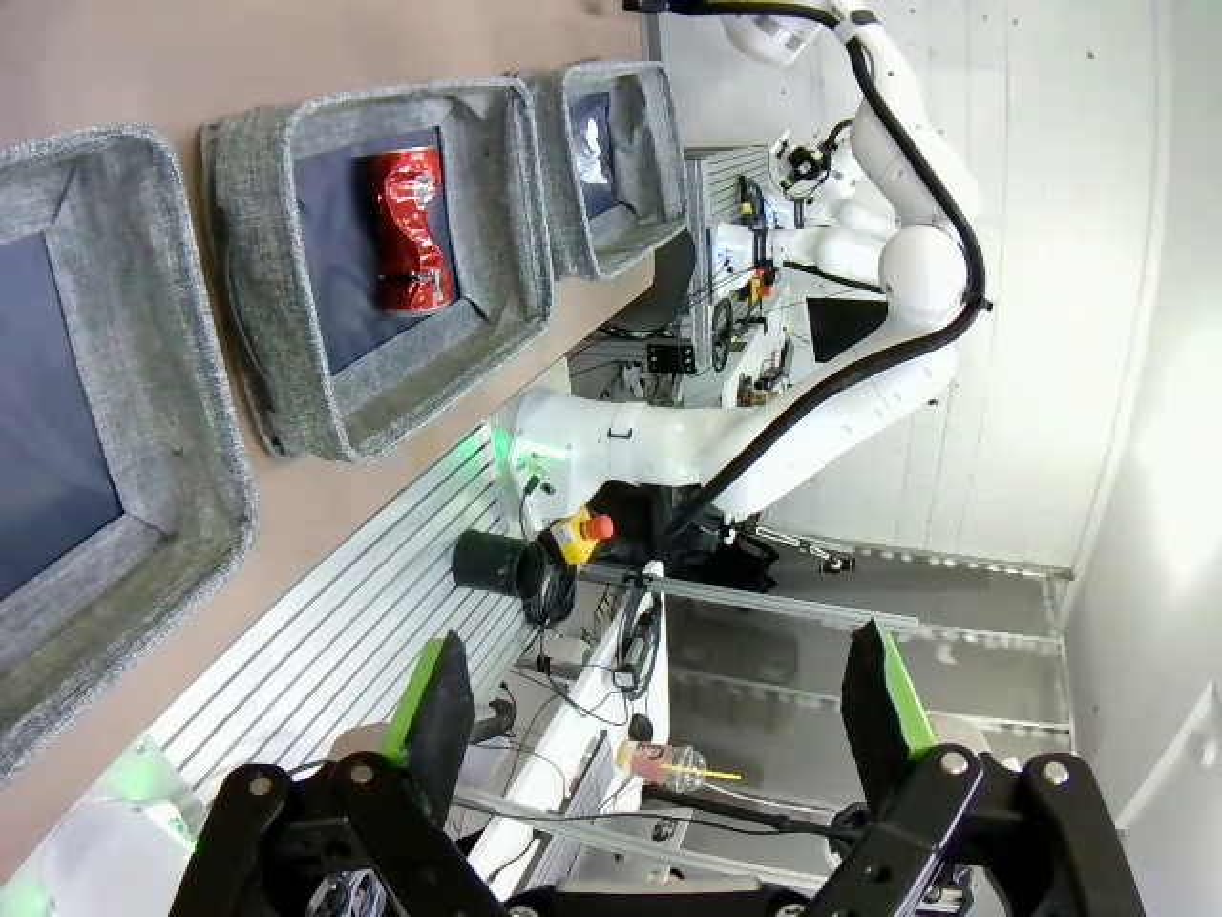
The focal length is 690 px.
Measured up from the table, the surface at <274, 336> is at 4.6 cm.
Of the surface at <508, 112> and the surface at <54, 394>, the surface at <54, 394> is lower.
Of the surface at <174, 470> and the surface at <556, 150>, the surface at <174, 470> is lower.
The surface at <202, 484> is 4.2 cm above the table.
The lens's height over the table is 36.3 cm.
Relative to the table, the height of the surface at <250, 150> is 5.5 cm.
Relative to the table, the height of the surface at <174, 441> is 2.4 cm.
